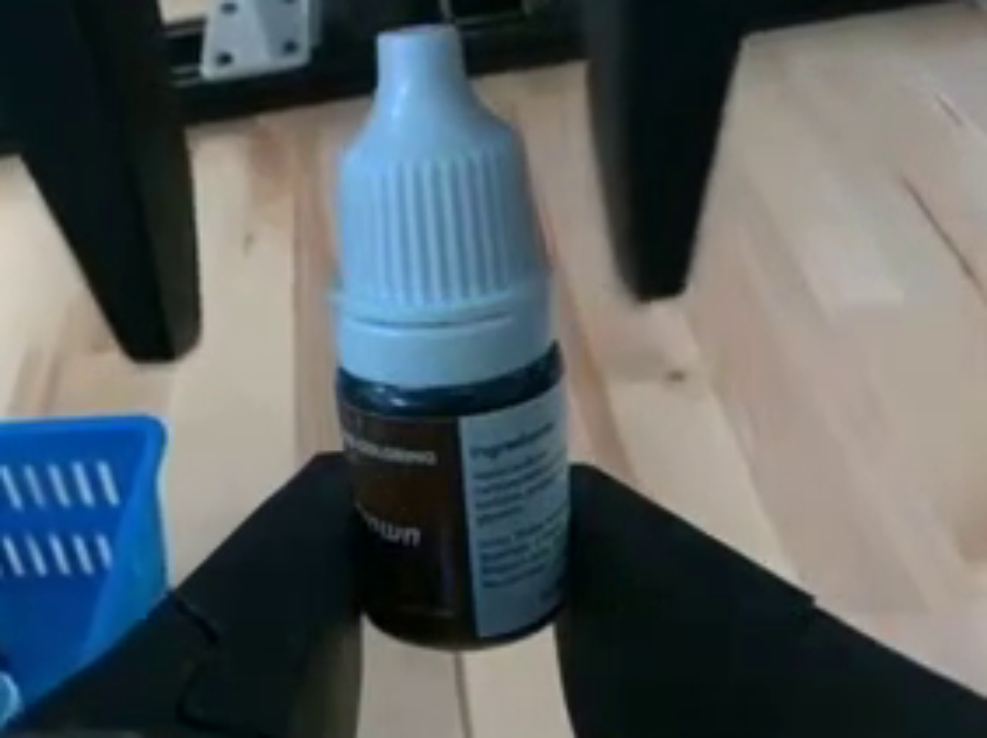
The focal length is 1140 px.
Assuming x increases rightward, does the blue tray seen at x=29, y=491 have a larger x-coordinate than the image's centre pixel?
no
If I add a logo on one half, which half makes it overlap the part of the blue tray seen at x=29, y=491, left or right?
left
